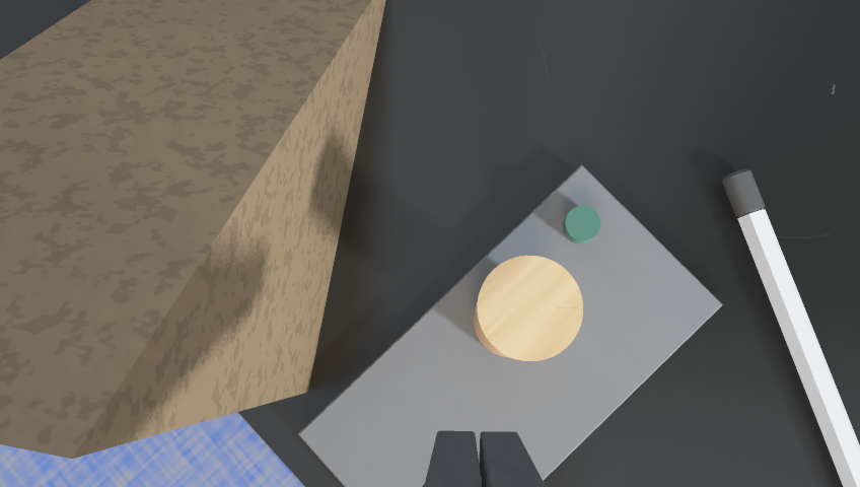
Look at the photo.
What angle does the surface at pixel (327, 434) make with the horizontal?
0 deg

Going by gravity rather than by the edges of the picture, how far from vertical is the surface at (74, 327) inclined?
44 deg

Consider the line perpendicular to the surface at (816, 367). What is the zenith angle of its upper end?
1 deg

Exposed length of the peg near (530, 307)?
3 inches

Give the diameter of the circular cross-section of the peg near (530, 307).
1 inch

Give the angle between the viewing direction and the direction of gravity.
8 deg

